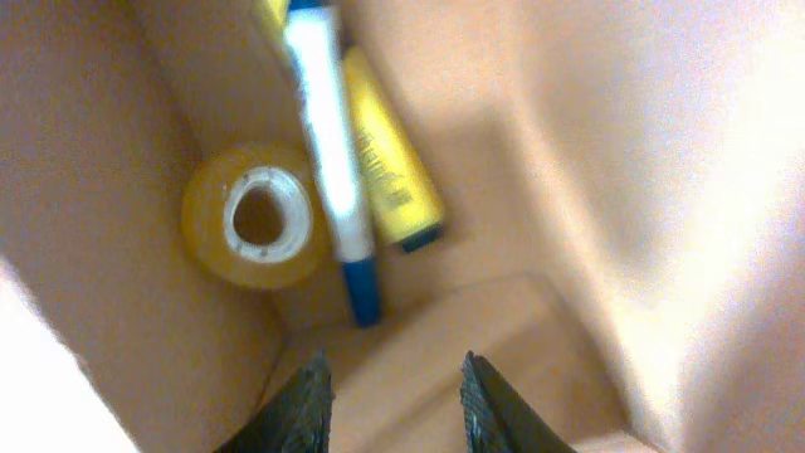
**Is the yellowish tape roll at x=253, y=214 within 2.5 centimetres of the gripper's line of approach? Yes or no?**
no

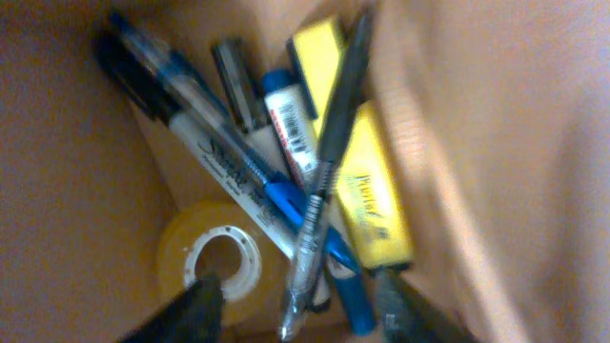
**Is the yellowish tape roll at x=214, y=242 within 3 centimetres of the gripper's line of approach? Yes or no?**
no

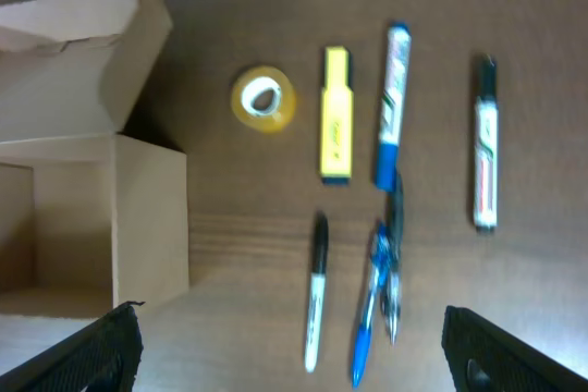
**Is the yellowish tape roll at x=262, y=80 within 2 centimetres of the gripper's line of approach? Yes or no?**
no

